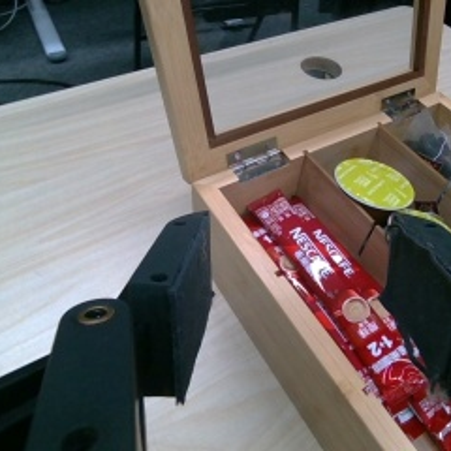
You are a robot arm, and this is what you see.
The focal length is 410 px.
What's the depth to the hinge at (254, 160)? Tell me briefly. In this image, the depth of the hinge at (254, 160) is roughly 26.5 cm.
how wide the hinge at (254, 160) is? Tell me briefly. Edge to edge, the hinge at (254, 160) spans 2.0 cm.
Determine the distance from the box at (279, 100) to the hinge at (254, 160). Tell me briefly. Measured point to point, the box at (279, 100) and the hinge at (254, 160) are 4.4 cm apart.
